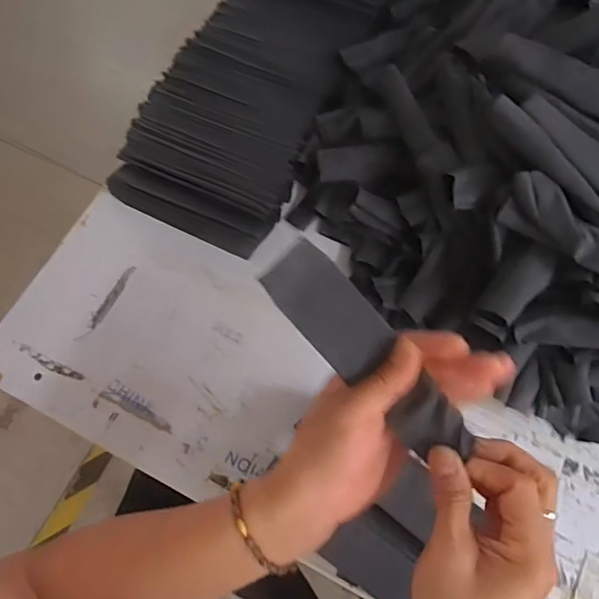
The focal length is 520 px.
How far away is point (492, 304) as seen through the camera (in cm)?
46.3

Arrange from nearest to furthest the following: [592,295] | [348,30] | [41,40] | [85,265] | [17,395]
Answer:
1. [592,295]
2. [17,395]
3. [85,265]
4. [348,30]
5. [41,40]

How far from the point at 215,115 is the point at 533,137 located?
34.9 cm

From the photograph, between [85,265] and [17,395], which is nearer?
[17,395]

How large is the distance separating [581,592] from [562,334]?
0.772ft

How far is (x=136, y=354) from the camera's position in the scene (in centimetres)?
55.4

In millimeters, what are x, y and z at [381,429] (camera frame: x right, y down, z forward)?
(51, 81, 327)

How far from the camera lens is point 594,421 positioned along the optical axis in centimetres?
50.5

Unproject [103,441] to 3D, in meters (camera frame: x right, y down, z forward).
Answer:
(-0.193, 0.140, 0.515)

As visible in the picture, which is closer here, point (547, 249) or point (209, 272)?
point (547, 249)

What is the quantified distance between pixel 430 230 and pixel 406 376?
26.5 centimetres

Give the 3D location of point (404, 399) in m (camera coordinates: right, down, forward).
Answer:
(0.066, 0.063, 0.330)

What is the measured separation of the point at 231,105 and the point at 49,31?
190.3 cm

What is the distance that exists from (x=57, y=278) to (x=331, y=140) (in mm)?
342

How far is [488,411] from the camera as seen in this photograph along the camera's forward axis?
0.523 m

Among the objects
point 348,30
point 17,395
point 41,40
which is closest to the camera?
point 17,395

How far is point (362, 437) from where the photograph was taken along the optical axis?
1.053 ft

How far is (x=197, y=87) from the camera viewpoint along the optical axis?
0.630 metres

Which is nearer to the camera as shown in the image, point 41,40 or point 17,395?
point 17,395

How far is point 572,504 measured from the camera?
50.1 cm

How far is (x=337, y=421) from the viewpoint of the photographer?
1.054ft

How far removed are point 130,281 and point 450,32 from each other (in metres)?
0.462

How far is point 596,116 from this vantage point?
19.23 inches
